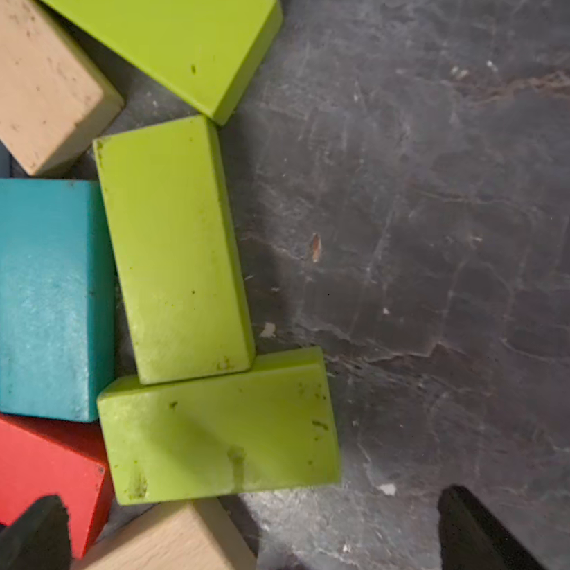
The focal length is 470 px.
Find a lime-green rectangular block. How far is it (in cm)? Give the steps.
Location: (217, 425)
Endpoints: (106, 450), (333, 413)
Size in the image = √((333 − 106)² + (450 − 413)²) = 230 px
Physical size ≈ 6.2 cm
Distance from the camera = focal length × physical size ÷ size in the image = 470 × 6.2 ÷ 230 = 12.7 cm
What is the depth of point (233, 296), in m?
0.116
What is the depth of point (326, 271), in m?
0.126
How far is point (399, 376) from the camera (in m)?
0.126
